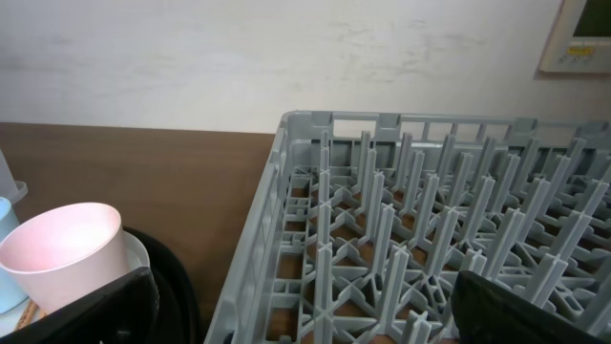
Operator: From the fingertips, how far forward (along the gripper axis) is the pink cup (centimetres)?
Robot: Roughly 13.4 cm.
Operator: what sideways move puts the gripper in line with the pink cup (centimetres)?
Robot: My estimate is 20.4 cm left.
